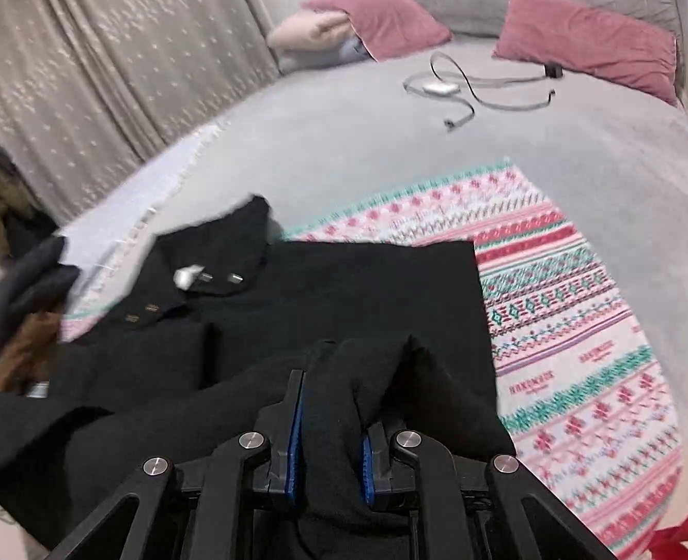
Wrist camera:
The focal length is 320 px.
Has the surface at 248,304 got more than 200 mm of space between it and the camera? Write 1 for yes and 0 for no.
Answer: 1
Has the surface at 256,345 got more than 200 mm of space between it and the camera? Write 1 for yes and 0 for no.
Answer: 1
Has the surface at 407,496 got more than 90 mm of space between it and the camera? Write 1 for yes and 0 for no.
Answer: 0
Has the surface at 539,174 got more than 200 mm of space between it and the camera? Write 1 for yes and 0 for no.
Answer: 1
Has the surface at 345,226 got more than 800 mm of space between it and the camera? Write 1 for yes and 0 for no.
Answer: 0
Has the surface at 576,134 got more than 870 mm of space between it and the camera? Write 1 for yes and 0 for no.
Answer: 0
